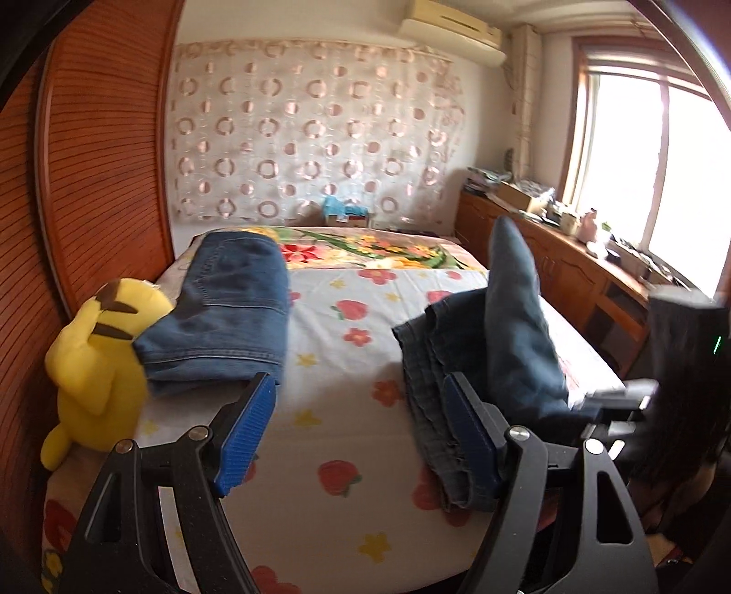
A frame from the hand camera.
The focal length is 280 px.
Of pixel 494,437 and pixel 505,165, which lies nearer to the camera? pixel 494,437
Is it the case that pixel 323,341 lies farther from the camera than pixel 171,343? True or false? true
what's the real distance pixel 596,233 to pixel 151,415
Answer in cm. about 196.5 centimetres
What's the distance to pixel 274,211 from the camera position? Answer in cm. about 186.8 centimetres
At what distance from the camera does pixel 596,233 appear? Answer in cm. about 119.5 centimetres
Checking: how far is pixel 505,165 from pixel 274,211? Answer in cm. about 190.6 centimetres
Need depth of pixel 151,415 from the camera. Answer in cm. about 20.2 centimetres
